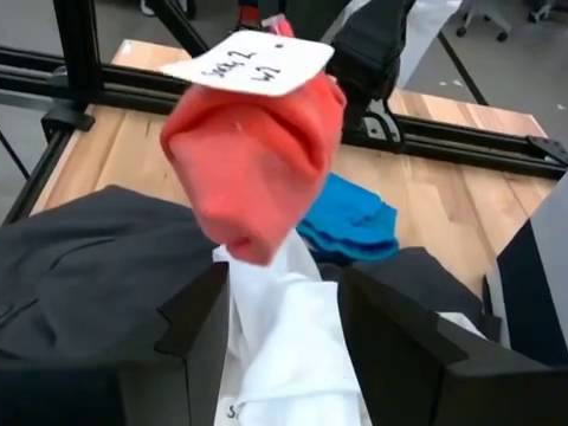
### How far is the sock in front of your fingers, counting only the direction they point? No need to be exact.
About 1 cm, forward only.

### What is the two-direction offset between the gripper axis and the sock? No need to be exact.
1 cm to the left and 3 cm up, then it's aligned.

